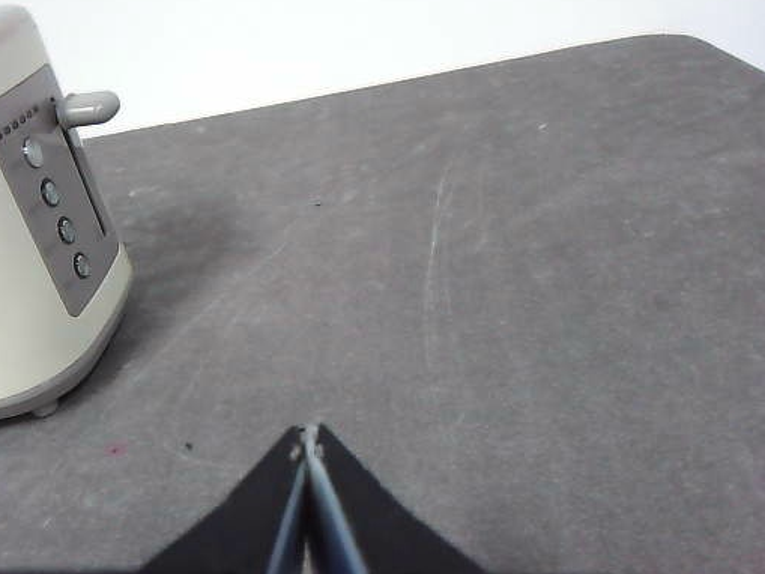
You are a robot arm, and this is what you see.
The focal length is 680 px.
Report fingertip-to-knob at column 80, row 110 range. Give it in inches. Return JSON.
Answer:
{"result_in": 10.9}
how far ahead along the gripper direction is the button at column 30, row 148
Give it in inches. Return JSON.
Answer:
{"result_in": 8.9}
Across and up/down, how far is the button at column 30, row 148 from where the TCP is pointing? Give it in inches. Return JSON. Use signs: + is right and up.
Answer:
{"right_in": -5.2, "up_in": 1.1}
